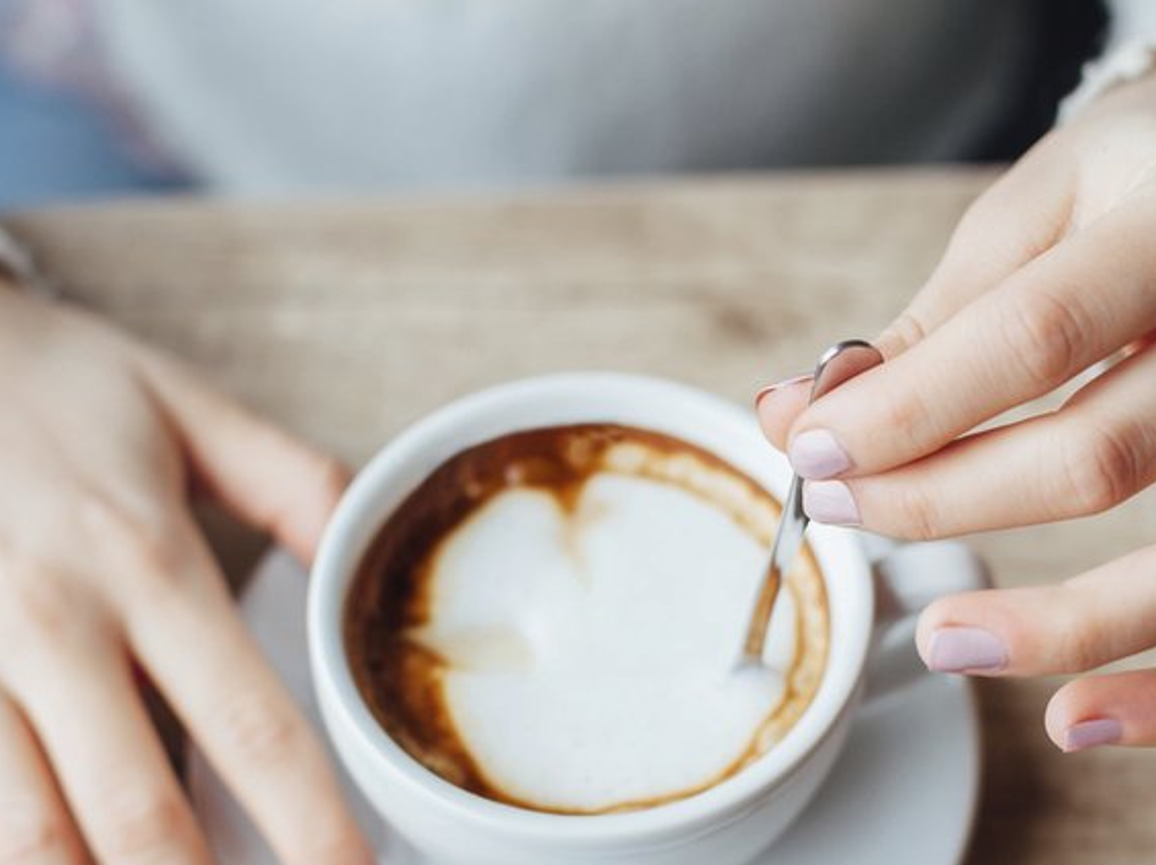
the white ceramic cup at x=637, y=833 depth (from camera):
34 centimetres
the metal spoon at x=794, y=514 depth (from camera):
35 centimetres
